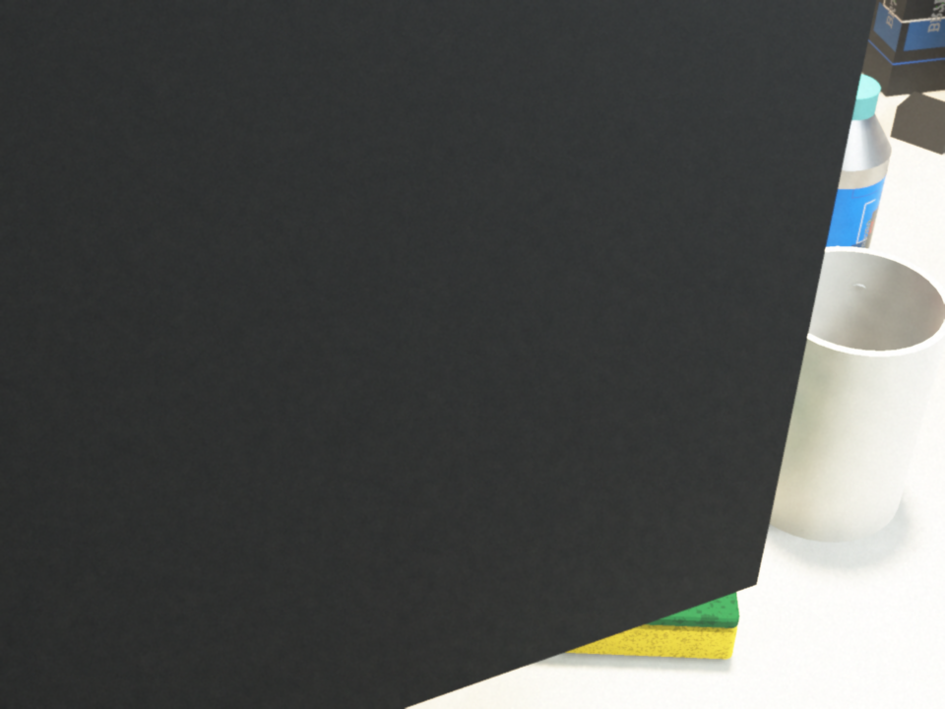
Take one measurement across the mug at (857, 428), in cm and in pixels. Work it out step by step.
Physical size ≈ 13.3 cm
Endpoints: (835, 541), (893, 256)
Size in pixels = √((893 - 835)² + (541 - 256)²) = 291 px
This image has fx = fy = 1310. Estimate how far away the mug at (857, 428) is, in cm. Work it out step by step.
Distance = focal length · physical size / size in pixels = 1310 · 13.3 / 291 = 59.9 cm
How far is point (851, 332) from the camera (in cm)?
62.3
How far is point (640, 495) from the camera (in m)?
0.421
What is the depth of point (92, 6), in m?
0.258
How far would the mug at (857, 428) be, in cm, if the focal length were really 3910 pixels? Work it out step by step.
Distance = focal length · physical size / size in pixels = 3910 · 13.3 / 291 = 178.7 cm
